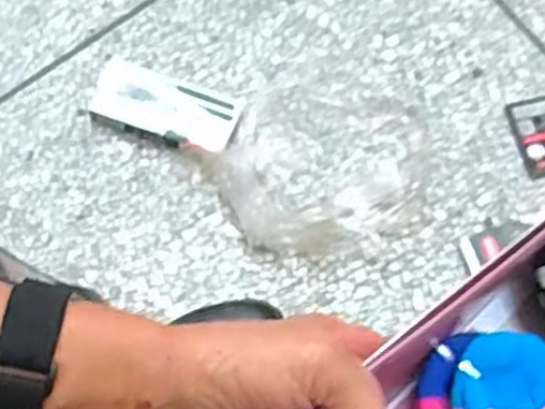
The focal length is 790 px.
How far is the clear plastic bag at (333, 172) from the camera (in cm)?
86.6
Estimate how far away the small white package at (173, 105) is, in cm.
89.8
